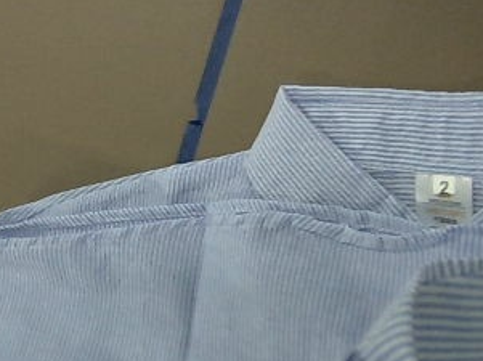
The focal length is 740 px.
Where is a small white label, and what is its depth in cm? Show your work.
Location: (443, 194)
Opposite edges: (416, 198), (470, 198)
Apparent size = 470 - 416 = 54 px
Physical size ≈ 2.2 cm
Distance from the camera = focal length · physical size / apparent size = 740 · 2.2 / 54 = 30.1 cm
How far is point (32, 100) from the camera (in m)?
0.433
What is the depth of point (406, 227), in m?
0.323
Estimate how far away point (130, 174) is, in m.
0.398
